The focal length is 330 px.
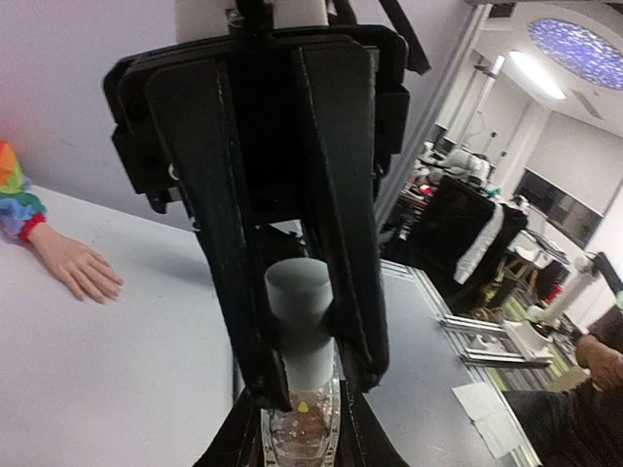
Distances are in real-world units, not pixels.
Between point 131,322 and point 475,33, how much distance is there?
34.95 inches

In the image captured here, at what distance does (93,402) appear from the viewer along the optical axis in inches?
12.03

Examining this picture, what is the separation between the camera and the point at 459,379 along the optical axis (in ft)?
1.965

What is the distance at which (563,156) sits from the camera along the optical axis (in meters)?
4.077

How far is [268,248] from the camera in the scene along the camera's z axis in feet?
1.803

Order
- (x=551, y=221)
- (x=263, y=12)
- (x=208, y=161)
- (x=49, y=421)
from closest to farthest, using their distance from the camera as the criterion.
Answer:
(x=208, y=161), (x=263, y=12), (x=49, y=421), (x=551, y=221)

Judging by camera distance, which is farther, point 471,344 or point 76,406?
point 471,344

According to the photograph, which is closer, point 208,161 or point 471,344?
point 208,161

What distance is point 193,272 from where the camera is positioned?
0.598m

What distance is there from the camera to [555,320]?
74.0 centimetres

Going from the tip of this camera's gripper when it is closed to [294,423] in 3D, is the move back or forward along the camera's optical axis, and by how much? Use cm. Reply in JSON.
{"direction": "back", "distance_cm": 2.1}

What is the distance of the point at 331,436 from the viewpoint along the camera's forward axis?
0.065m

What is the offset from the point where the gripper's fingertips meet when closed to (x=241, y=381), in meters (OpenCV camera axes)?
(-0.086, 0.165, 0.332)

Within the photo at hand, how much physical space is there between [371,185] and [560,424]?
3.444 ft

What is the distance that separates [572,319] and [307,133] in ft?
16.006

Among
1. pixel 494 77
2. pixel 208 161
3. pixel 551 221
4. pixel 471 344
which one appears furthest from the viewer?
pixel 551 221

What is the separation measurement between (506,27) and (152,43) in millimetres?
3718

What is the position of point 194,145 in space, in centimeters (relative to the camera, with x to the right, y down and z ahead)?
(-2.2, -1.7, 6.4)

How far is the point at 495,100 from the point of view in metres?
3.904

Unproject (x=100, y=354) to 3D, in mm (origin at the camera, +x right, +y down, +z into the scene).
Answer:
(-272, 171, 366)

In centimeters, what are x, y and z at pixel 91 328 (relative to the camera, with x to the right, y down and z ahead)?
(-30.2, 14.4, 39.2)

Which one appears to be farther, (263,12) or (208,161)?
(263,12)

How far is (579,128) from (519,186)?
1466 mm

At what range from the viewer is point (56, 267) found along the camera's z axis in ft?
1.393

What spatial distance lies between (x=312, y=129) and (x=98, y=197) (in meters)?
0.771

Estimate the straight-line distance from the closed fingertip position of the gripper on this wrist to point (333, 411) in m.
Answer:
0.019

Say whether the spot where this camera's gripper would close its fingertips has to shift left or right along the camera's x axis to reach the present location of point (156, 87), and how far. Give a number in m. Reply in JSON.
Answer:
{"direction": "left", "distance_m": 0.036}
